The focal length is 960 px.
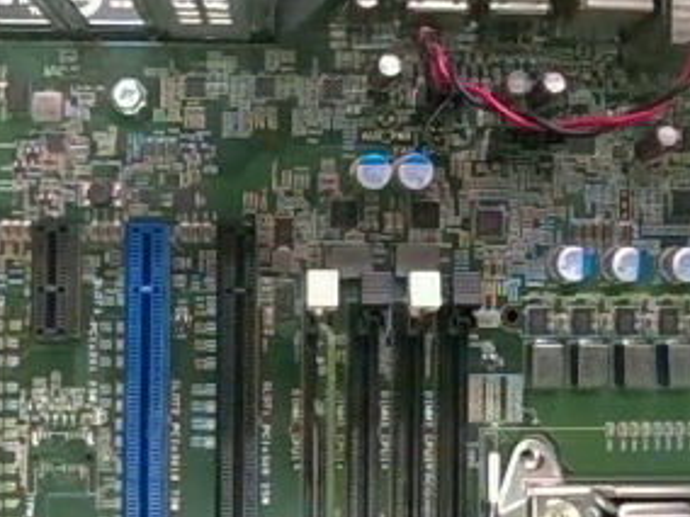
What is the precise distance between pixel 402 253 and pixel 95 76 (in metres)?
0.082

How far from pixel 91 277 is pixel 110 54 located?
0.052m

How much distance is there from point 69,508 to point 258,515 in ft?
0.142

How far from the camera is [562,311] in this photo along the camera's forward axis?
0.741 ft

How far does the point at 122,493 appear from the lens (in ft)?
0.703

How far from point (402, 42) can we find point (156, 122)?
0.060 m

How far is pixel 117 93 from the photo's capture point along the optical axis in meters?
0.217

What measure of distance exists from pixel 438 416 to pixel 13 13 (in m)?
0.130

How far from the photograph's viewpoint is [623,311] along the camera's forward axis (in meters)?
0.226

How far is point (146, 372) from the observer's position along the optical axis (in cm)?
21.4

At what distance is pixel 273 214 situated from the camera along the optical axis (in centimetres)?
22.1

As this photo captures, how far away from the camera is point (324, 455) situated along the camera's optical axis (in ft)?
0.724

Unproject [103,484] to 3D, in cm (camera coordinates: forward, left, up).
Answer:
(21.7, 5.5, -5.2)

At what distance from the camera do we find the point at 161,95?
219 millimetres

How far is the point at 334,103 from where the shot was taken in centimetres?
22.3

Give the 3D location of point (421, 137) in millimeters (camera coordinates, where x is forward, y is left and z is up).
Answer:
(224, -18, 28)

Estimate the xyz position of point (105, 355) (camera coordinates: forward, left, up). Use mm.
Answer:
(218, 55, -22)

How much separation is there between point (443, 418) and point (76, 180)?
0.330 feet
